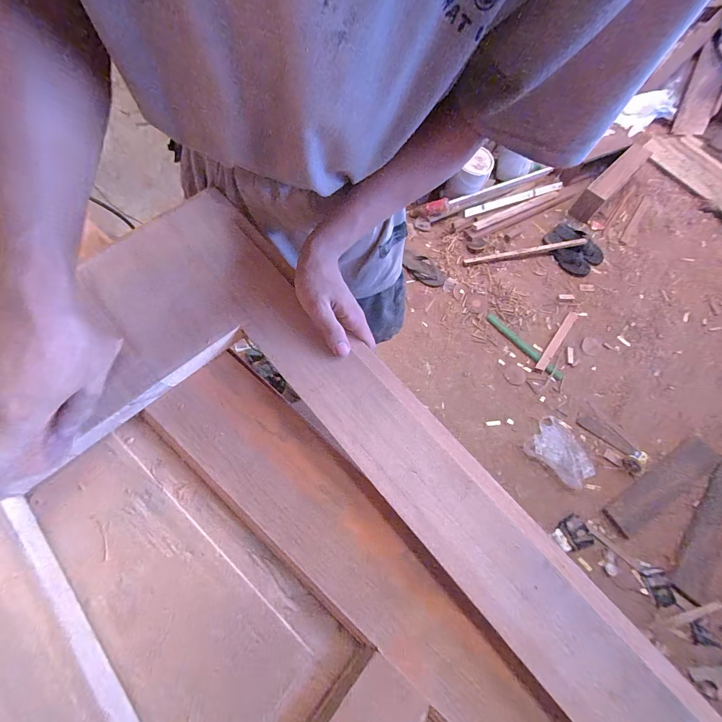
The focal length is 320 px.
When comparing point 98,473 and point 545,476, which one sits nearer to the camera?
point 98,473

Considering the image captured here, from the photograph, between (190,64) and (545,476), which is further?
(545,476)

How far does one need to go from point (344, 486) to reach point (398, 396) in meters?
0.10

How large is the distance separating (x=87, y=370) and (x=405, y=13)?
33.1 cm

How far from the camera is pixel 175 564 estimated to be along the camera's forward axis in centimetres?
30.3

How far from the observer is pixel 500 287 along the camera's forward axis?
1.58 m

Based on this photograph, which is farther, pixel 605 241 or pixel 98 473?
pixel 605 241

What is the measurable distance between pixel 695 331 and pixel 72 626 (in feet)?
7.96

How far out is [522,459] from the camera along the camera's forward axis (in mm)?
1279

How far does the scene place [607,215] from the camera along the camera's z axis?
5.798 ft

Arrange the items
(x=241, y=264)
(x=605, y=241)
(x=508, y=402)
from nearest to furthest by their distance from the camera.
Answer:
(x=241, y=264)
(x=508, y=402)
(x=605, y=241)

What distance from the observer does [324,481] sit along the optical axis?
0.33 metres

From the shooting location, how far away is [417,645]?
0.28 meters

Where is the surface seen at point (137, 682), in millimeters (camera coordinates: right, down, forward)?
(-187, 269, 271)

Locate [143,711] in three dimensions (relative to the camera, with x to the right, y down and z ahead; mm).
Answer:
(-177, 285, 263)

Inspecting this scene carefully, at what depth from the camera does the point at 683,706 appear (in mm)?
252

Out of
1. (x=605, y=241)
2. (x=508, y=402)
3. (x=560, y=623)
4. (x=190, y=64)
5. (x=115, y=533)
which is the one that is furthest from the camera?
(x=605, y=241)

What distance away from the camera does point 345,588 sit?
0.30 metres

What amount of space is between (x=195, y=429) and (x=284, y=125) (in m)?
0.29

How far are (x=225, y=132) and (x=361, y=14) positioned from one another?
0.487 feet

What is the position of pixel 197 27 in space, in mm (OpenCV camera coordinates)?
(-101, -207, 200)

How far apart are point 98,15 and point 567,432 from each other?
1.57 meters

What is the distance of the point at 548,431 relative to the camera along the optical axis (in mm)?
1300
